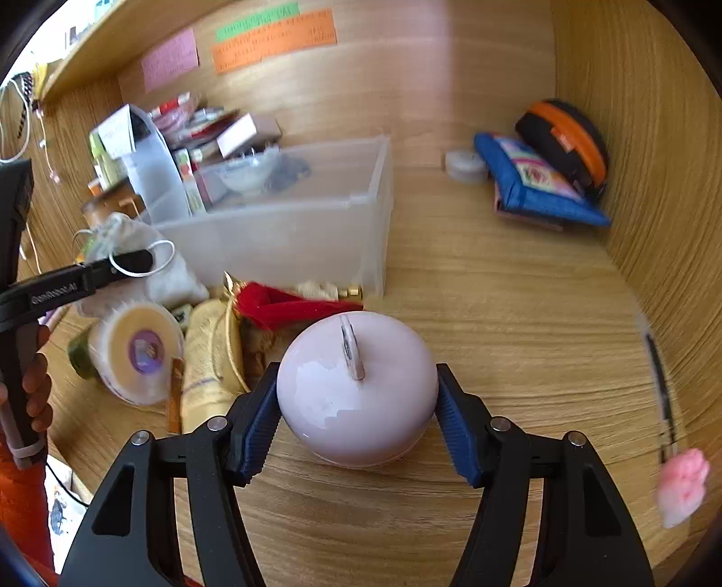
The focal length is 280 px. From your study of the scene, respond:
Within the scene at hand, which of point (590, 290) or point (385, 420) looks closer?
point (385, 420)

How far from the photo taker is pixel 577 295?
0.175 m

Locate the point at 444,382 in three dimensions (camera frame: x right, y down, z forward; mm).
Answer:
(33, 31, 98)

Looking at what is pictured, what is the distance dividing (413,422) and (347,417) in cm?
2.3

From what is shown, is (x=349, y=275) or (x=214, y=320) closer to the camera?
(x=214, y=320)

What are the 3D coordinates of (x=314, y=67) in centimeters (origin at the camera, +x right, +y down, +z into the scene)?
(-6.2, -33.9, 29.7)

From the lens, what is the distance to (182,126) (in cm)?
29.5

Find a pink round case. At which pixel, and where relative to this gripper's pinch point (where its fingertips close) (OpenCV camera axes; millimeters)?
[357,389], offset (-1, -9, -45)

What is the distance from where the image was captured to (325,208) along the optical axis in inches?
6.09

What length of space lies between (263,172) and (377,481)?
12.85 inches

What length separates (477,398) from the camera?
0.289 ft

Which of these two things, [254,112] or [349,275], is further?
[254,112]

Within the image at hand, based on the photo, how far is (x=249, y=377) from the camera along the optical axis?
0.158 meters

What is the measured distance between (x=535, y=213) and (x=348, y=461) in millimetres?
251

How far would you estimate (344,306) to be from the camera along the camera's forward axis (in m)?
0.179

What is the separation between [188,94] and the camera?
299mm

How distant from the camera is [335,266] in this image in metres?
0.190

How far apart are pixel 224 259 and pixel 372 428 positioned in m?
0.181
